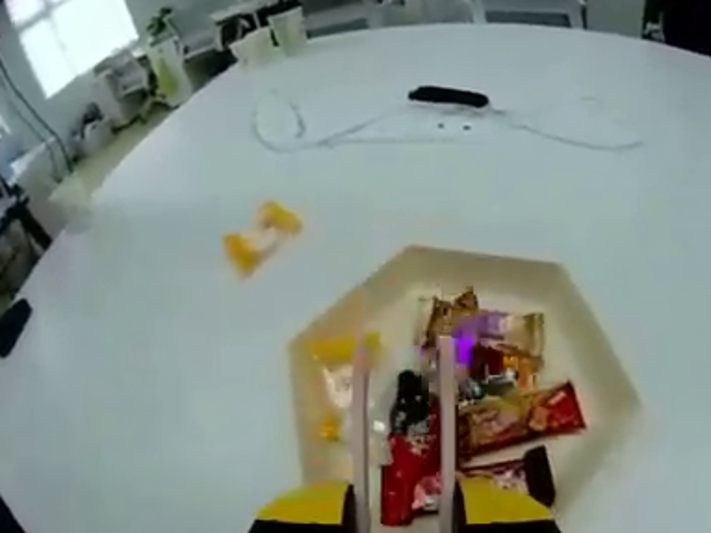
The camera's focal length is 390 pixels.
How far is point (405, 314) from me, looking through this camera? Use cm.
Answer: 28.1
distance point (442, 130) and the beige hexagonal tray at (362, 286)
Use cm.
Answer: 27.5
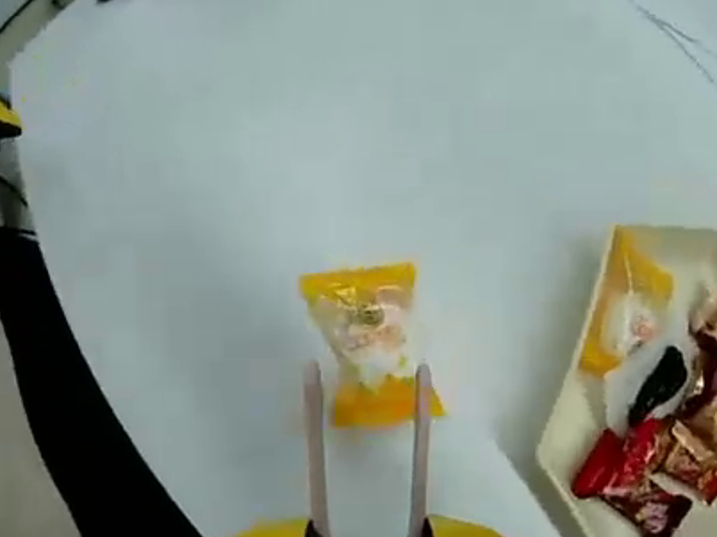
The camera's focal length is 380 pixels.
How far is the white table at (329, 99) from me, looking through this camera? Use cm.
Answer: 21.4
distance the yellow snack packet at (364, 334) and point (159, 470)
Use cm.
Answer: 13.9
